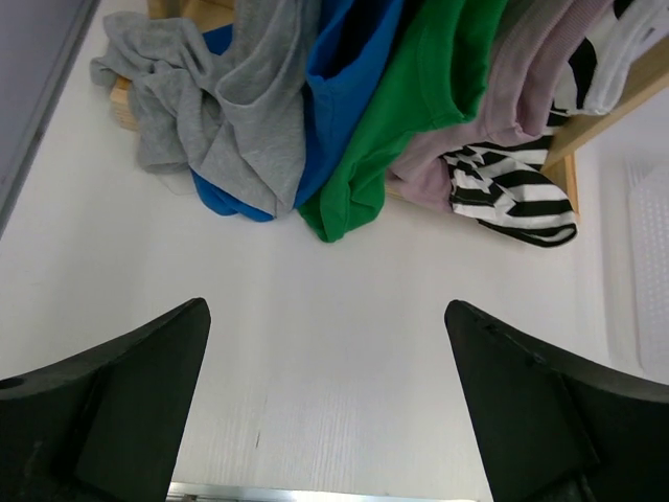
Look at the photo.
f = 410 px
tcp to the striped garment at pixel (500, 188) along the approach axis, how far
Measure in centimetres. Approx. 29.6 cm.
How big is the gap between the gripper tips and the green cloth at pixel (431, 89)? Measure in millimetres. It measures 192 mm.
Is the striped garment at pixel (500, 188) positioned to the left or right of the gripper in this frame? Right.
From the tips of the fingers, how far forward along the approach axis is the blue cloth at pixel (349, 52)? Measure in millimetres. 207 mm in the pointing direction.
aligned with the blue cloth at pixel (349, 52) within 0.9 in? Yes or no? Yes.
